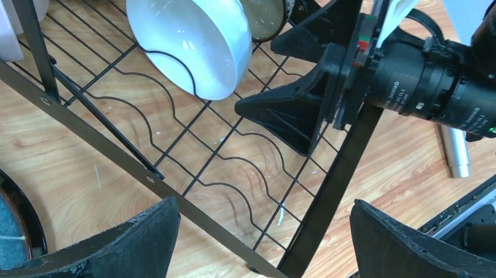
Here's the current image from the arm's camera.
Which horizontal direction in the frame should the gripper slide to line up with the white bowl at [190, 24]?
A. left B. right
A.

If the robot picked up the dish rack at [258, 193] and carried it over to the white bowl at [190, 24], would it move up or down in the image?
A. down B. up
B.

